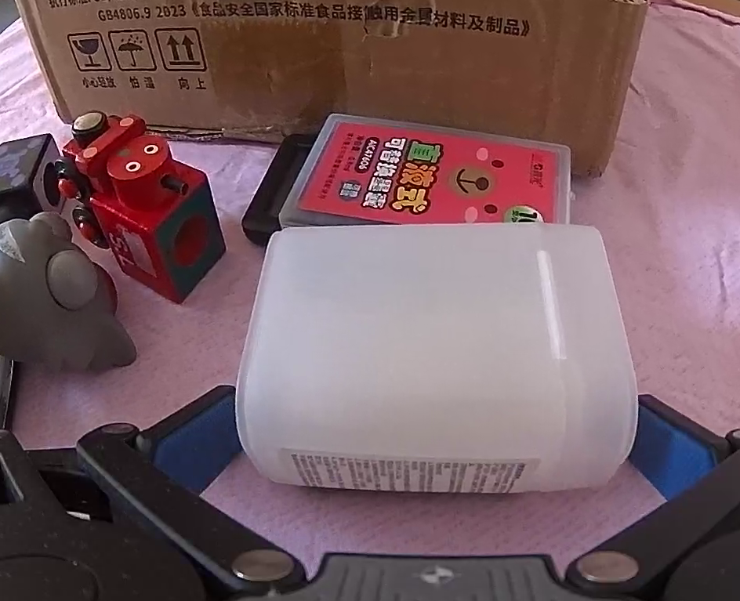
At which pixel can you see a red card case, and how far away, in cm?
(440, 181), 18.2 cm

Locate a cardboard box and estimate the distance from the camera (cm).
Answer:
(339, 36), 18.2 cm

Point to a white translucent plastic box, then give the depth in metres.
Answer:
(437, 349), 0.122 metres

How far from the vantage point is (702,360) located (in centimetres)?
15.6

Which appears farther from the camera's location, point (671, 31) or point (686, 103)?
point (671, 31)

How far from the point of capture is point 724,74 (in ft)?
0.838

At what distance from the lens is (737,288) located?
170mm

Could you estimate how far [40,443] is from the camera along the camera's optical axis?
0.154 metres

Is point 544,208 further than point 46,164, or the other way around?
point 46,164

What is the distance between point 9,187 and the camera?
0.620 feet

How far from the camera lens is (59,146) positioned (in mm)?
249

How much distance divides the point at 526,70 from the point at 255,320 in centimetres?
11.8

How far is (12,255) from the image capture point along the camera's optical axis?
0.451ft

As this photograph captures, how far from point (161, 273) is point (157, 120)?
0.096 meters

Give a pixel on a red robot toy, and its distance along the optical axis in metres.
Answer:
[147,201], 0.159 metres

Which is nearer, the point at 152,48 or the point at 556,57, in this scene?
the point at 556,57

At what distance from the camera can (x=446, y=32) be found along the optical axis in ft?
0.563

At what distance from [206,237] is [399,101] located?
0.082 metres

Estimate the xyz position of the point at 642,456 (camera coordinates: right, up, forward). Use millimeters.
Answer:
(58, -35, 114)

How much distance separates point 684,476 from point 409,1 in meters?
0.154

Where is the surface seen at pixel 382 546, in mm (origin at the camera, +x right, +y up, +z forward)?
(2, -60, 134)
